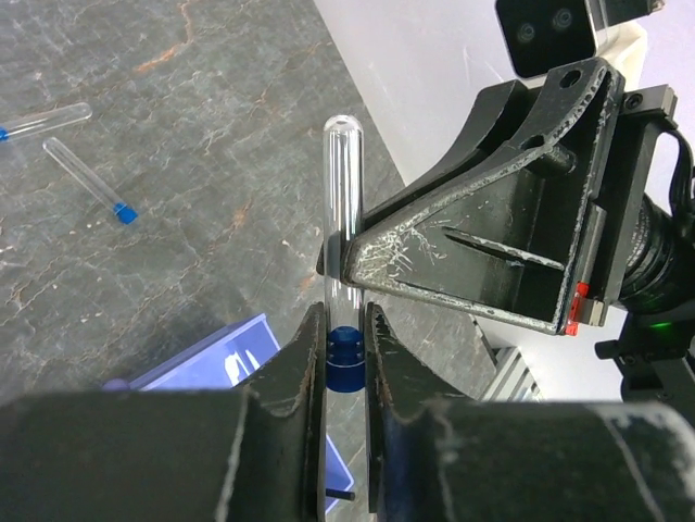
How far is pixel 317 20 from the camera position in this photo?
0.582 meters

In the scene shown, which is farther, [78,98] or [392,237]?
[78,98]

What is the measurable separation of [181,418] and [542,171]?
0.154m

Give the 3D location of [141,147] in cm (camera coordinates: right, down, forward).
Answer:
(-19.5, -10.6, 38.9)

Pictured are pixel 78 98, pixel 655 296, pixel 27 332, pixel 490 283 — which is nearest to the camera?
pixel 490 283

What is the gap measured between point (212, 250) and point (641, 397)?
0.353m

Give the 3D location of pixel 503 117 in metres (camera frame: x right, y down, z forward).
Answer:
(0.062, -0.060, 0.176)

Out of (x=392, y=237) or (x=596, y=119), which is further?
(x=596, y=119)

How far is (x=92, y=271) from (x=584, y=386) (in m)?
0.674

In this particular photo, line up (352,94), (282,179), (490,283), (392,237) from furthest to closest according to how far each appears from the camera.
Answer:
(352,94) > (282,179) > (490,283) > (392,237)

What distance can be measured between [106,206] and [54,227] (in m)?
0.043

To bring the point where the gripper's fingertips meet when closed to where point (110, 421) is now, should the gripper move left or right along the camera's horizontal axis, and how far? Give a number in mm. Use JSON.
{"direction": "left", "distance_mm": 17}

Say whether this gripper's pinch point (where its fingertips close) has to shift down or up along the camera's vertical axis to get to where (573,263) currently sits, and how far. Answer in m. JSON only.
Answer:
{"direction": "up", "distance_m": 0.018}

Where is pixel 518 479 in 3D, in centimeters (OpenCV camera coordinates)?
(1.2, 1.5, 3.0)

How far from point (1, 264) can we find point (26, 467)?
0.359 metres

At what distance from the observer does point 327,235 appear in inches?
5.11

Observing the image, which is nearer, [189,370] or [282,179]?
[189,370]

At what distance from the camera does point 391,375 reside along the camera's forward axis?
0.282ft

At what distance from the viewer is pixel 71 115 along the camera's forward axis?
0.352 meters

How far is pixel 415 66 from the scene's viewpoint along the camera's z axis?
57.7 cm

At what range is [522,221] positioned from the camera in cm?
15.6

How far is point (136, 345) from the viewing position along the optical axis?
34.9cm

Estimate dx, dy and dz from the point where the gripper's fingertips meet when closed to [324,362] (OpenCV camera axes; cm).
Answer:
(-0.6, 0.6, -4.4)

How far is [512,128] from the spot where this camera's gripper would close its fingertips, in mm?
106

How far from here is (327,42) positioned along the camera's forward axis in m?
0.584

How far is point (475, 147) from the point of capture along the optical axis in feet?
0.558

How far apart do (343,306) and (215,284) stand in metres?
0.303
